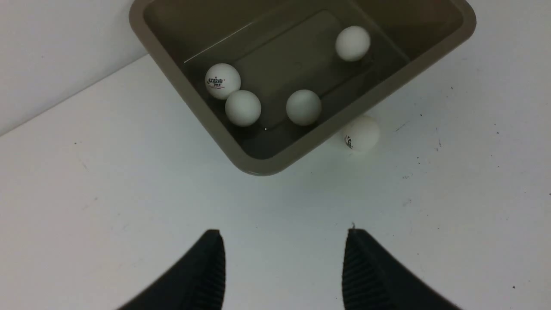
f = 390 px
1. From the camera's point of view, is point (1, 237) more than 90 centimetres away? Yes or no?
No
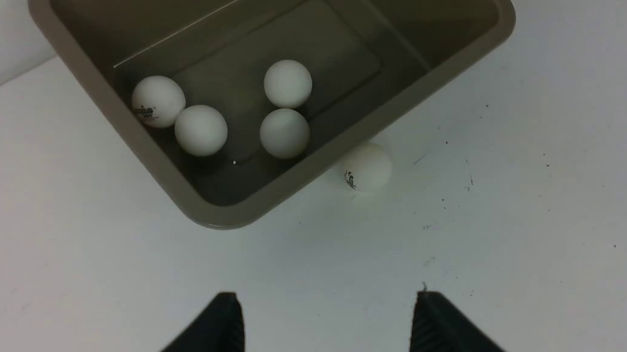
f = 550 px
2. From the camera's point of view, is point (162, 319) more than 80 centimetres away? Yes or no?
No
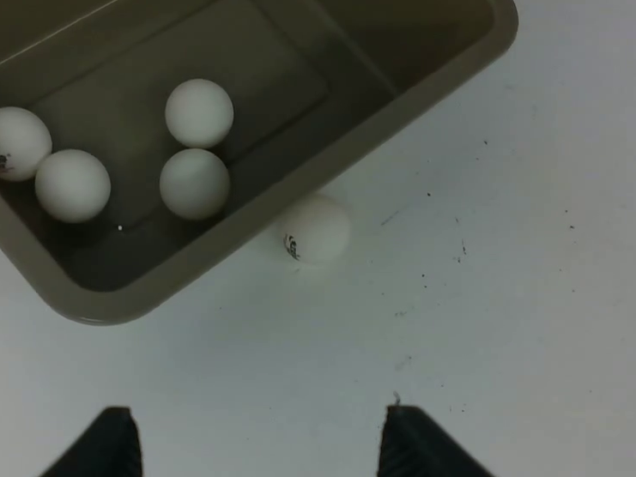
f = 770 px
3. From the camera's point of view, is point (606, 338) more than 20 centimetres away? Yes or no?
Yes
